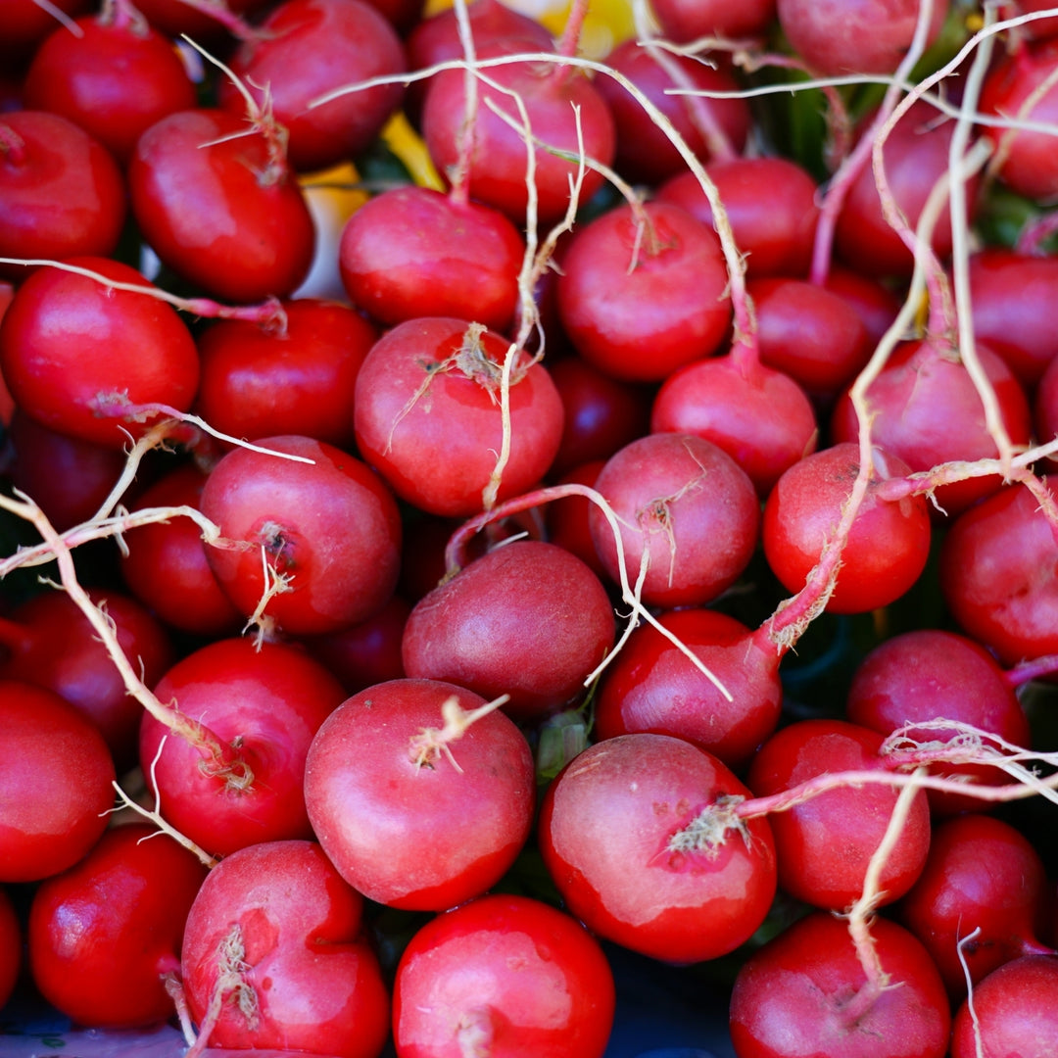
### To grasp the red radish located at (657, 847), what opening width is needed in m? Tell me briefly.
The width of the red radish located at (657, 847) is 0.04 m.

